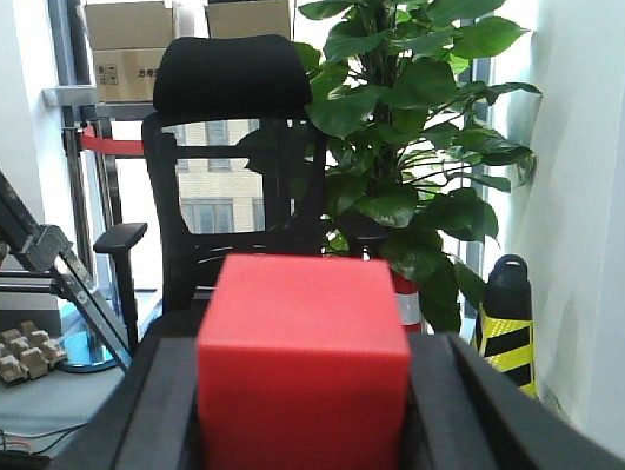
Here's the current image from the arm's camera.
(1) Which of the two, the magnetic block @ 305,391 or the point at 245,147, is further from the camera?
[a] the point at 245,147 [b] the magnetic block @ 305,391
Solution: a
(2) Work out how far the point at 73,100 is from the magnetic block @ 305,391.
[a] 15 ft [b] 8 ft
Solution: b
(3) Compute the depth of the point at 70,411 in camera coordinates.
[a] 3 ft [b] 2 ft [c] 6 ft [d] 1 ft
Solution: c
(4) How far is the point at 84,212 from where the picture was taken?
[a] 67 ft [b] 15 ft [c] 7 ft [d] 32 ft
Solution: c
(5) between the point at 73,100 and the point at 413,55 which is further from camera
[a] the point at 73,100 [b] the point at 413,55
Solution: a
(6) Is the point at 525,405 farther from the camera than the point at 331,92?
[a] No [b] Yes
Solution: a
